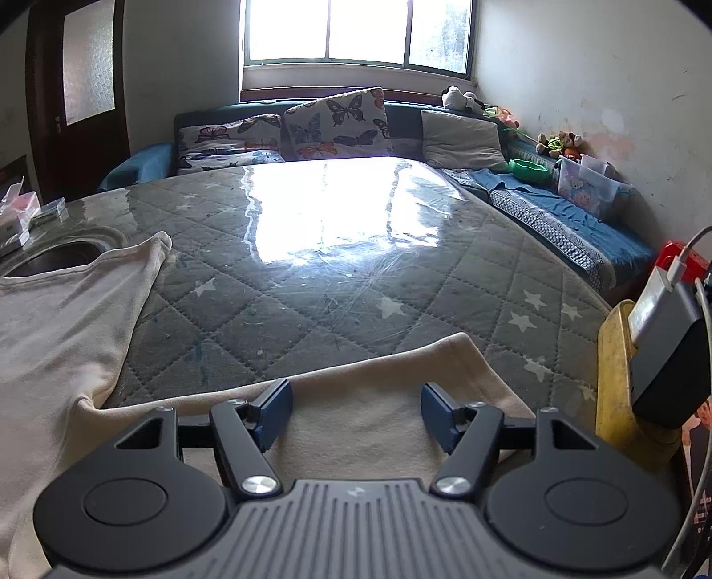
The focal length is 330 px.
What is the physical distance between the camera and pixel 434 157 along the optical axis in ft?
6.178

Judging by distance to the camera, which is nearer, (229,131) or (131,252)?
(131,252)

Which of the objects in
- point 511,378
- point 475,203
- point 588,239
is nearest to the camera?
point 511,378

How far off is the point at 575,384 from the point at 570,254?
1.257 meters

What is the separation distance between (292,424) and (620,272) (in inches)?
57.99

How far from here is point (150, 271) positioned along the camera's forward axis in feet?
0.779

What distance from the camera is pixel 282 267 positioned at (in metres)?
0.270

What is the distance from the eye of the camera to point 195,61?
1.422 m

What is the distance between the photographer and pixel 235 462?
6.1 centimetres

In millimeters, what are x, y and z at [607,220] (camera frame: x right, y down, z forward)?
(1371, -479, 1371)

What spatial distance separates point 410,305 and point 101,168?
2.565m

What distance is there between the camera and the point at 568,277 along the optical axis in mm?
289

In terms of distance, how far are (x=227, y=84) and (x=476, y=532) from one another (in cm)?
224.9

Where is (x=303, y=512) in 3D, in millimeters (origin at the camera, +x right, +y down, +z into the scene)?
(-9, 35, 48)

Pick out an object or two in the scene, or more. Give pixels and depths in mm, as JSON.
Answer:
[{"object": "quilted table", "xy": [311, 290], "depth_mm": 246}]

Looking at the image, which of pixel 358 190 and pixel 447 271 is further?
pixel 358 190

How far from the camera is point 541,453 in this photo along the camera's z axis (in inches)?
2.36

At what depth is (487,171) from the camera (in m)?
1.747
